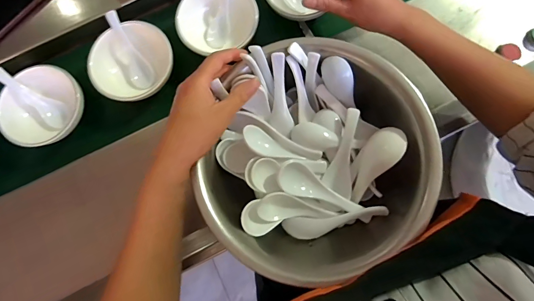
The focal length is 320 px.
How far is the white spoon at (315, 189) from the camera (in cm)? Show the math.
Opposite edges: (278, 174), (387, 211)
True span across the line of sight ~ 12.8 cm
Apparent span = sqrt((387 - 278)**2 + (211 - 174)**2) = 115 px
Depth = focal length * true span / apparent span = 320 * 12.8 / 115 = 35.6 cm
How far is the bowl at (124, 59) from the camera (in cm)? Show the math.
Opposite edges: (86, 61), (173, 61)
True span across the line of sight ~ 12.8 cm
Apparent span = 173 - 86 = 87 px
Depth = focal length * true span / apparent span = 320 * 12.8 / 87 = 47.1 cm
